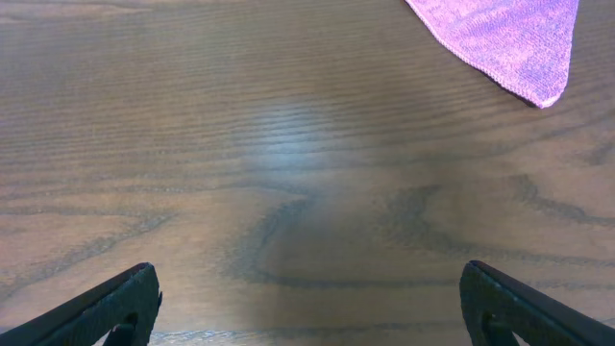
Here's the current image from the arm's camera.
- How far into the scene is the spot at column 524, row 176, counting from the camera (cm)? Roughly is fine. Answer in JSON.
- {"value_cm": 19}
- Which of the spot at column 430, row 226 and the spot at column 191, row 39 is at the greater distance from the camera? Answer in JSON.
- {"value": "spot at column 191, row 39"}
- The spot at column 524, row 176 to the spot at column 555, row 56, how far (cm)? Roughly is fine. Answer in JSON.
- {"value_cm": 10}
- Which is farther from the spot the photo was taken from, the spot at column 399, row 312 or the spot at column 436, row 204? Answer in JSON.
- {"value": "spot at column 436, row 204"}
- From where this photo was taken, how far away is the spot at column 555, row 56 (cm)? Roughly is fine. Answer in JSON.
- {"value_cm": 22}
- Range to the spot at column 269, row 123 (cm)? Roughly is fine. Answer in JSON.
- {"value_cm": 21}
